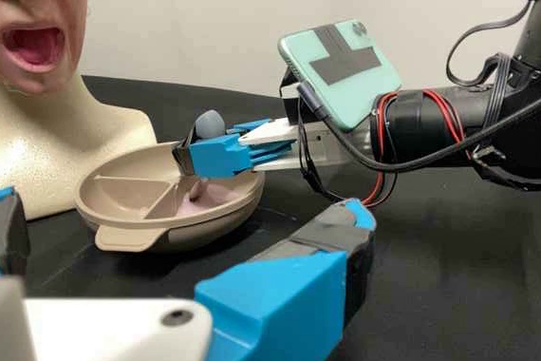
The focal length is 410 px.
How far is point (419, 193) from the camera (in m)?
0.45
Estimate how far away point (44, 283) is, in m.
0.35
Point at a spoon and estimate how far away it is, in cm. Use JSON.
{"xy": [207, 123], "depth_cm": 36.6}
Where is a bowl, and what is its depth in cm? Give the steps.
Position in the image: (102, 217)
Edges: (76, 197), (260, 197)
Apparent span = 260 - 76 = 184 px
Real span ≈ 15.9 cm
Depth = focal length · real span / apparent span = 410 · 15.9 / 184 = 35.4 cm
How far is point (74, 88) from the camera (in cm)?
46.0
